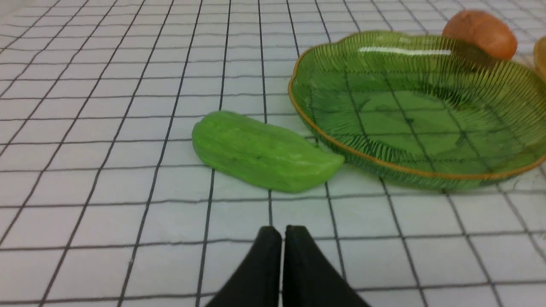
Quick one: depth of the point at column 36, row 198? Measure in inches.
roughly 11.8 in
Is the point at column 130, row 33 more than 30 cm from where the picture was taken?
yes
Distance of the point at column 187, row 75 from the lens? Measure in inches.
roughly 17.4 in
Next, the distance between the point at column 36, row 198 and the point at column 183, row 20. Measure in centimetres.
roughly 35.0 cm
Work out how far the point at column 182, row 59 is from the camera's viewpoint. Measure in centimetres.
roughly 47.0 cm
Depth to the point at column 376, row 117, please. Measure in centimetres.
roughly 39.4 cm
